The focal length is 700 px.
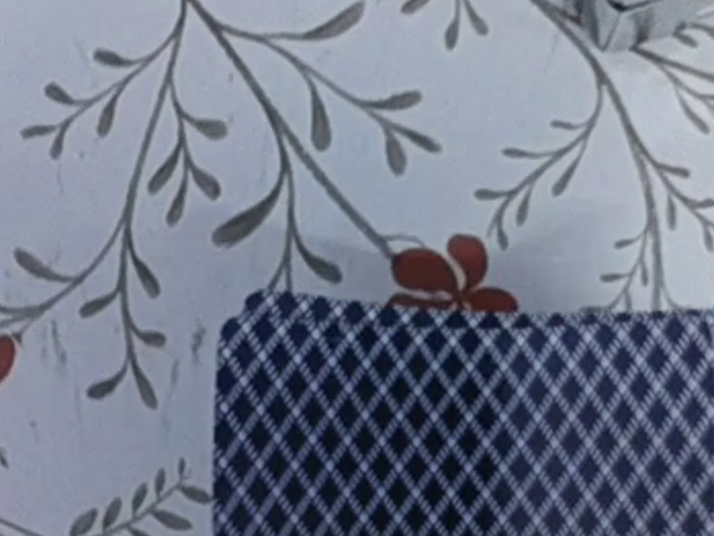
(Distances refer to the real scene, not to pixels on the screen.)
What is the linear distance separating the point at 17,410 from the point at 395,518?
0.08m

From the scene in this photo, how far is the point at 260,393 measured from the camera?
7.6 cm

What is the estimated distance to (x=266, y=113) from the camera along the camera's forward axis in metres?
0.11

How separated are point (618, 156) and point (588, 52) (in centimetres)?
1.7

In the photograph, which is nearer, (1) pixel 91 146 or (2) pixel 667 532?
(2) pixel 667 532

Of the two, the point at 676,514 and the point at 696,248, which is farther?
the point at 696,248

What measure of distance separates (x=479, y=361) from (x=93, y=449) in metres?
0.07

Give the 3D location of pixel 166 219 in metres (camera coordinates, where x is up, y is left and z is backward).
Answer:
(0.008, 0.030, -0.109)

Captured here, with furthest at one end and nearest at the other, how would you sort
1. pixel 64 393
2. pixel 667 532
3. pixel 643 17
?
pixel 64 393 > pixel 643 17 > pixel 667 532

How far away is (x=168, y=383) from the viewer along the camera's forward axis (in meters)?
0.11

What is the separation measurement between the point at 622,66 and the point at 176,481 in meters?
0.09

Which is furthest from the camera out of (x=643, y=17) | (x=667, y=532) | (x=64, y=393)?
(x=64, y=393)

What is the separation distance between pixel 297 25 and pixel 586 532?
86mm

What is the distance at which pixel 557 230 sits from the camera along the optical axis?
0.10m

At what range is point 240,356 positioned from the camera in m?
0.08

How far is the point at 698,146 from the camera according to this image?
94 mm

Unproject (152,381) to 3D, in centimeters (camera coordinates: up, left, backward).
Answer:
(-1.7, 3.2, -10.6)

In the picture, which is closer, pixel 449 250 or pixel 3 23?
pixel 449 250

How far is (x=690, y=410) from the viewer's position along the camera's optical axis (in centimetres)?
6.6

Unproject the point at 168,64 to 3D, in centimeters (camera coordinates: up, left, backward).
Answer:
(3.4, 3.2, -11.3)

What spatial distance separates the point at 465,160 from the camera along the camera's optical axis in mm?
100

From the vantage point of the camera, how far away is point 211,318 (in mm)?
105
